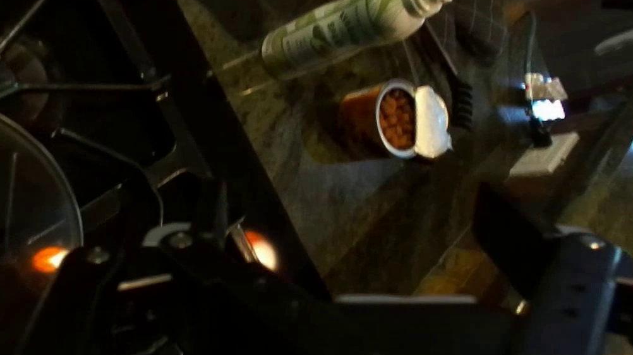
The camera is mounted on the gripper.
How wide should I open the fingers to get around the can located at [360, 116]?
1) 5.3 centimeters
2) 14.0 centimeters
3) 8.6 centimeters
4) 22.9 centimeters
3
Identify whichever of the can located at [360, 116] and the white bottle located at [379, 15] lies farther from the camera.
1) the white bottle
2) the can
2
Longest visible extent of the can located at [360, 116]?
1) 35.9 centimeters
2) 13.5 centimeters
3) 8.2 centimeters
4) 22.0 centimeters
2
